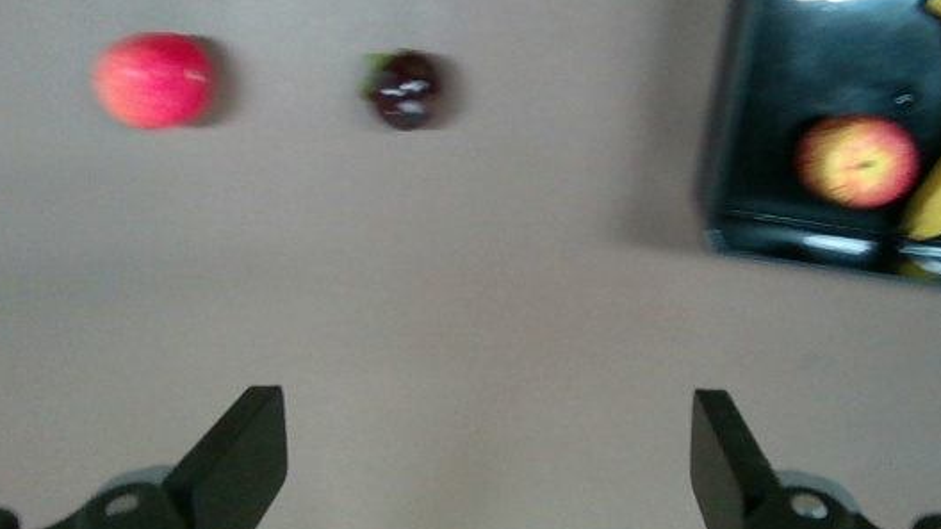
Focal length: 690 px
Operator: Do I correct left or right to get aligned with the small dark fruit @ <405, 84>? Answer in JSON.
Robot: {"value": "left"}
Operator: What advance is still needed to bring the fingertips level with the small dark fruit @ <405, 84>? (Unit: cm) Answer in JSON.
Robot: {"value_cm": 35.9}
